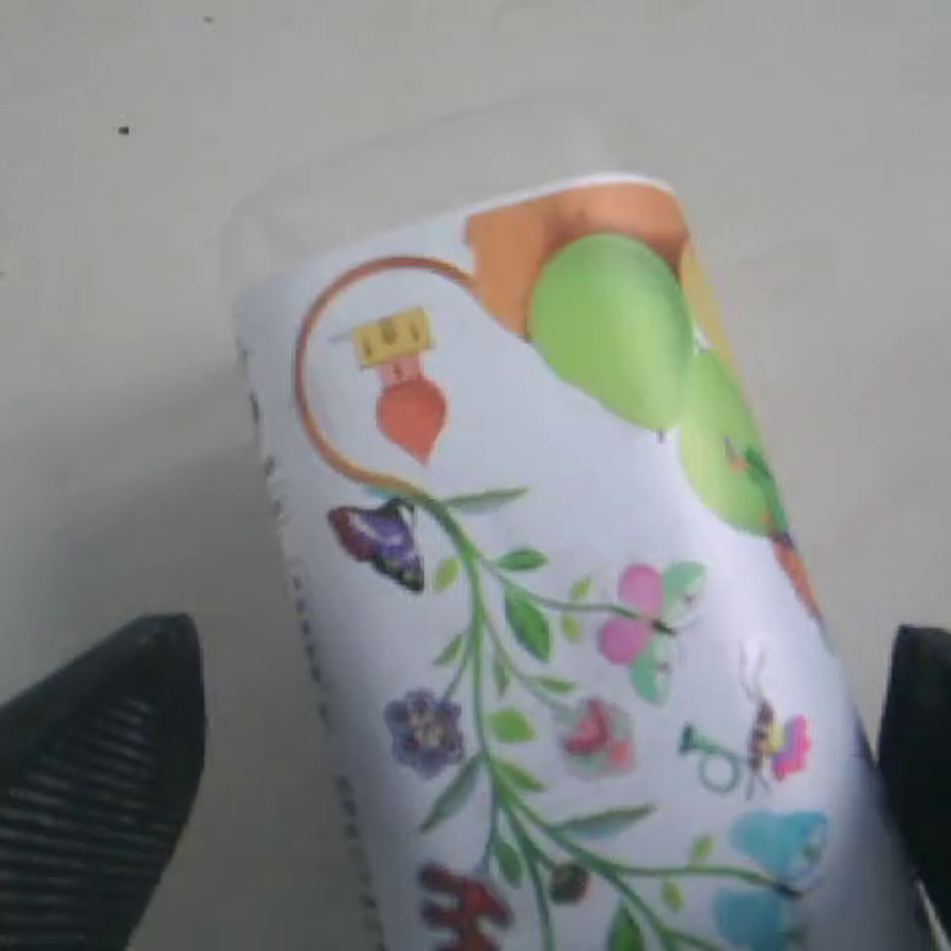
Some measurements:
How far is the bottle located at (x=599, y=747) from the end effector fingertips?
0.033 meters
